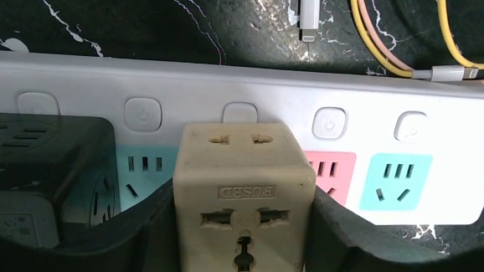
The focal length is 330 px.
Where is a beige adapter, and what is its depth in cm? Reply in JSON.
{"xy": [244, 178], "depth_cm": 10.5}
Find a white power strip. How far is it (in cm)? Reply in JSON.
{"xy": [429, 143], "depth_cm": 16.2}
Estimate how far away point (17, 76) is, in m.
0.127
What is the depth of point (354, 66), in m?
0.173
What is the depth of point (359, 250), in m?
0.074
